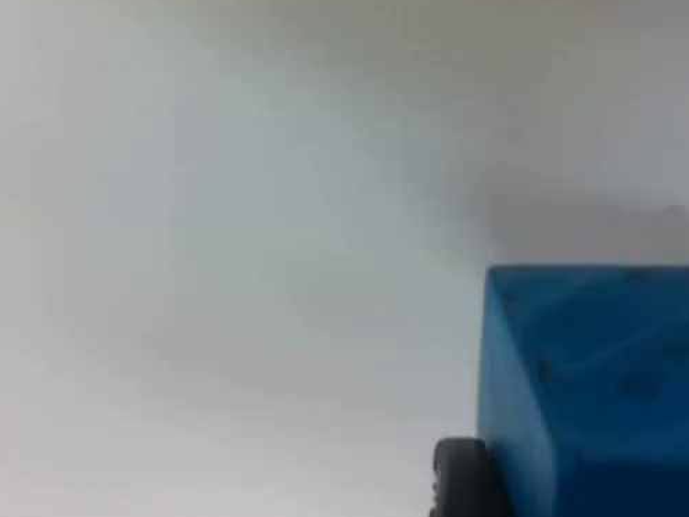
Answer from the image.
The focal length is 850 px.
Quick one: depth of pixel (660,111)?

0.143 meters

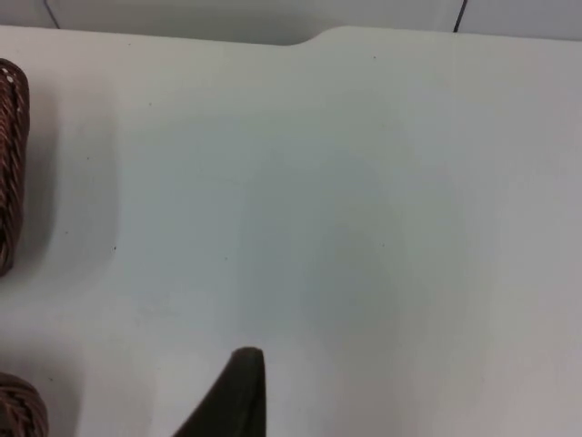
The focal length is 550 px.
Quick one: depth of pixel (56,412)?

0.392 meters

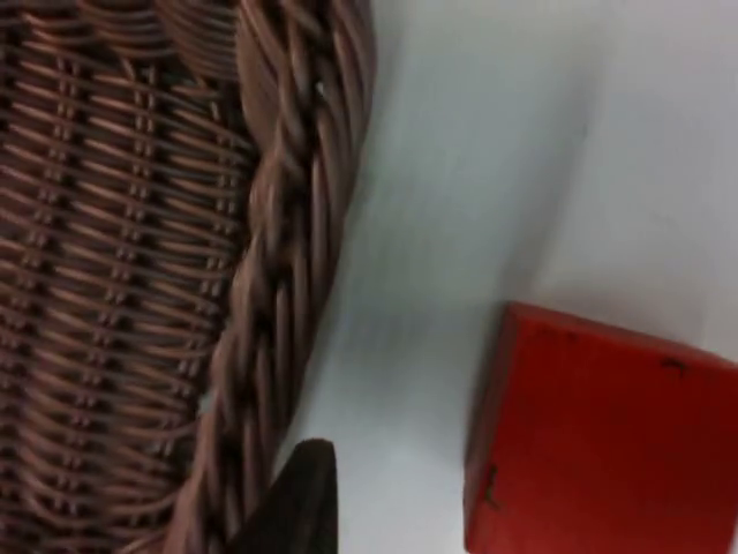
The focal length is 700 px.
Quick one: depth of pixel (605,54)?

0.179 meters

